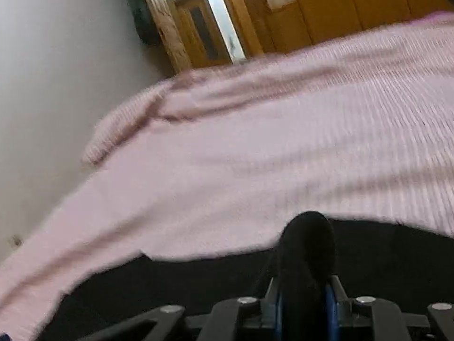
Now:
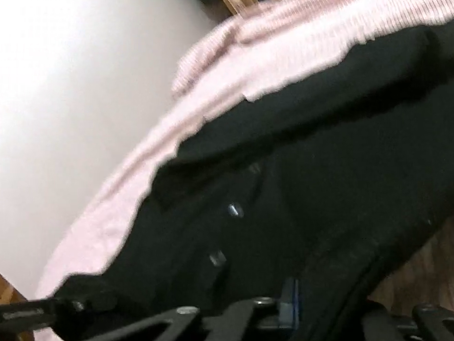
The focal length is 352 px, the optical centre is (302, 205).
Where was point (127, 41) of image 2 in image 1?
[57, 73]
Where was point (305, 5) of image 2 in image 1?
[243, 89]
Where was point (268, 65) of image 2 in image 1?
[179, 199]
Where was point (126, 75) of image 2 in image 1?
[49, 112]
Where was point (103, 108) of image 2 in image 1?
[20, 146]
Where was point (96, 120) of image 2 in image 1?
[11, 159]
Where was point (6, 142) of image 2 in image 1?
out of view
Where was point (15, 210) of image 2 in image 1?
out of view
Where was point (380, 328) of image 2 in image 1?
on the gripper
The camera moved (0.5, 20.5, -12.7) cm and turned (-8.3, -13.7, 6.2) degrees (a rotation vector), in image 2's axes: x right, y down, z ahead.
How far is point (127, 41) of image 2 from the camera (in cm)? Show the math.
Match in image 1: (57, 73)
Lens distortion: too large to triangulate
Depth ≈ 224.8 cm
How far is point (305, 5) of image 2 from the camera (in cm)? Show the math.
Match in image 1: (243, 89)
Lens distortion: too large to triangulate
Depth ≈ 102.8 cm
